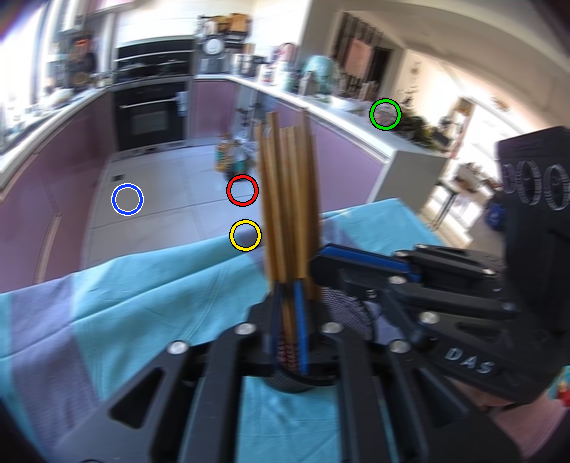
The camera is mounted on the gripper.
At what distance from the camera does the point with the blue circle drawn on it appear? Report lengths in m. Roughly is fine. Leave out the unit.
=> 1.29
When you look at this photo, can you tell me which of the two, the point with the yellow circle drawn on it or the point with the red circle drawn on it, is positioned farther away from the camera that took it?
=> point with the red circle drawn on it
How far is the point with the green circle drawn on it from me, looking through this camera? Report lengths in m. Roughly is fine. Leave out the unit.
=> 0.80
